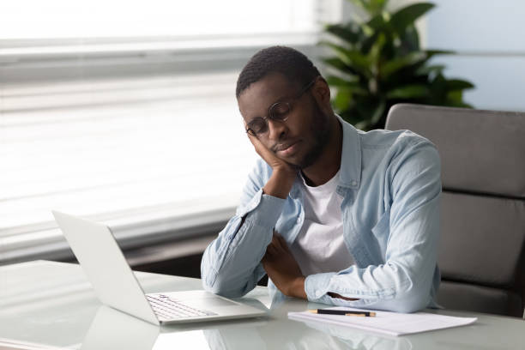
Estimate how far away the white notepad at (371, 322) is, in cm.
305.7
